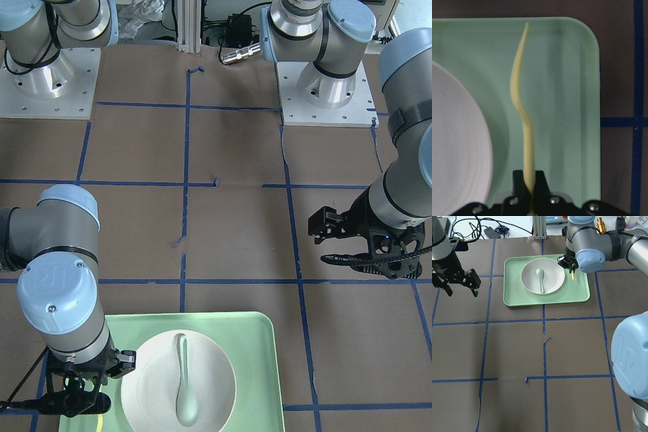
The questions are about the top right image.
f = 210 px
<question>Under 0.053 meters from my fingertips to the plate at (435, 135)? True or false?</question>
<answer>false</answer>
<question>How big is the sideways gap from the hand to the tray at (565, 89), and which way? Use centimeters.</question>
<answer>4.0 centimeters right</answer>
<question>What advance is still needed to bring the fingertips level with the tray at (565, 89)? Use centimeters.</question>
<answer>about 5.2 centimeters</answer>
